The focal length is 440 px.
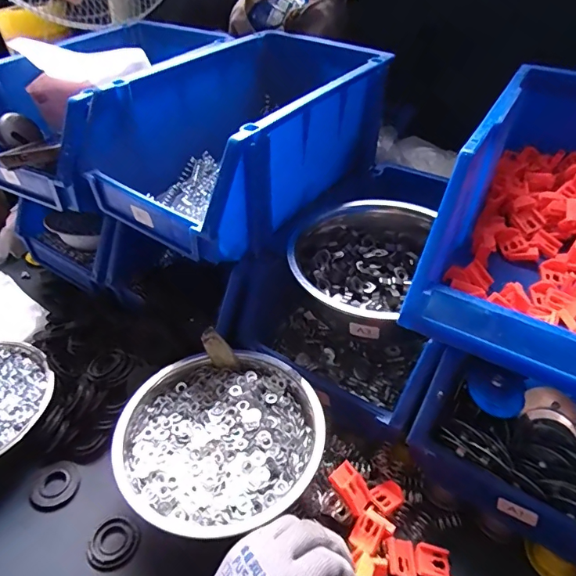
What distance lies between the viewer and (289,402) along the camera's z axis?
44.7 cm

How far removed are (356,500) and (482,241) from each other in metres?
0.276

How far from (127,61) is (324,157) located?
28.3cm

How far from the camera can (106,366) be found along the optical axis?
1.607 feet

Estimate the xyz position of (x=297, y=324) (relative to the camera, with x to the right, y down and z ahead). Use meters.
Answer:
(0.011, 0.046, 0.556)

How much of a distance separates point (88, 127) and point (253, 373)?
316mm

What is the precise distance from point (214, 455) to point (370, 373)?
0.190 metres

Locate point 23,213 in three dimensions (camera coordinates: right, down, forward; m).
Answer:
(-0.388, -0.109, 0.649)

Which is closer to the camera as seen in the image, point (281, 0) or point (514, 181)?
point (514, 181)

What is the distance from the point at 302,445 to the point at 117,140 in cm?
39.5

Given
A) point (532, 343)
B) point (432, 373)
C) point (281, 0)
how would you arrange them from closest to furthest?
point (532, 343) < point (432, 373) < point (281, 0)

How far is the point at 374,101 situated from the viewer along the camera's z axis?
564mm

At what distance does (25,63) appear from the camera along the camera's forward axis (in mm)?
592

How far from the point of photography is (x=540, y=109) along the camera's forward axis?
50.8 cm

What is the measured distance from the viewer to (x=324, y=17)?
0.618 meters

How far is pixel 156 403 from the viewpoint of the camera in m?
0.447

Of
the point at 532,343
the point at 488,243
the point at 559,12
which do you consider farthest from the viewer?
the point at 559,12

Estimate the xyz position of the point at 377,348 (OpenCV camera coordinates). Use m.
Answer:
(0.106, 0.072, 0.523)

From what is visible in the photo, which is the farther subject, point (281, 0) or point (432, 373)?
point (281, 0)

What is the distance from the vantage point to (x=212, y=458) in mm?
399

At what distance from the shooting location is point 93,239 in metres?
0.621

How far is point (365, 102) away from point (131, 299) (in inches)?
14.87

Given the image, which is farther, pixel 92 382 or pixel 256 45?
pixel 256 45
